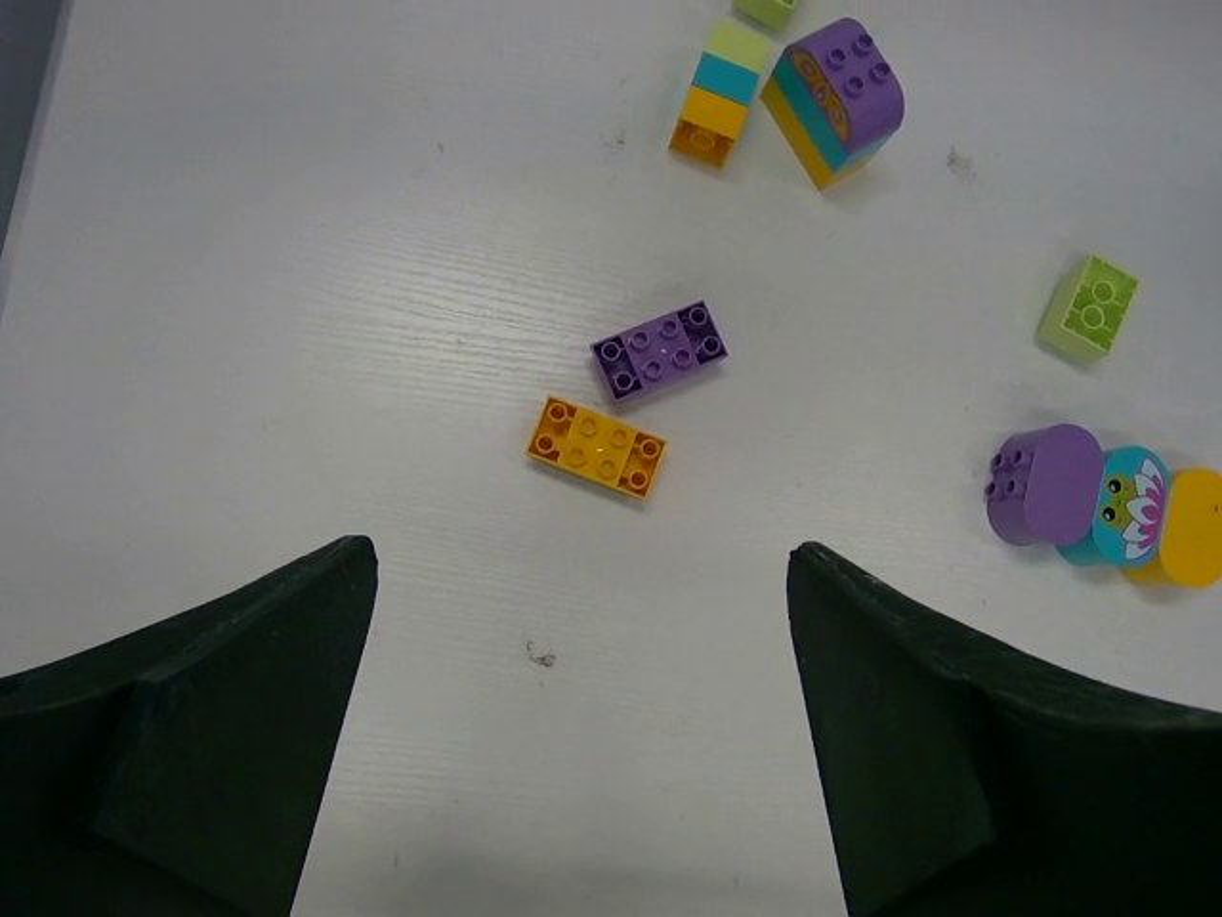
Of the two ends of the x-interval covering the lime brick at (1091, 308) and the orange brick at (598, 446), which, right or left, is set by the orange brick at (598, 446)?
left
From the camera's view, is the claim 'the purple brick at (663, 350) is not left of the lime brick at (1091, 308)' mistaken?
yes
Rotating the picture 90 degrees counterclockwise, which would sit farther left, the lime brick at (1091, 308) or the orange brick at (598, 446)?
the lime brick
